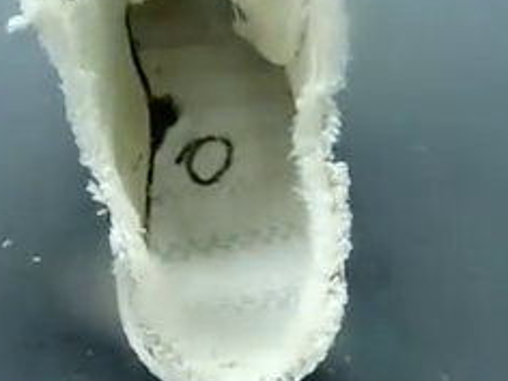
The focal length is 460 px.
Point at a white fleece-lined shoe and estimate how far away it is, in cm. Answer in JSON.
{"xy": [233, 194], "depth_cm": 16.4}
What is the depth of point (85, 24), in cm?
12.1
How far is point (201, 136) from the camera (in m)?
0.17
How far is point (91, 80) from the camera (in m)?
0.12
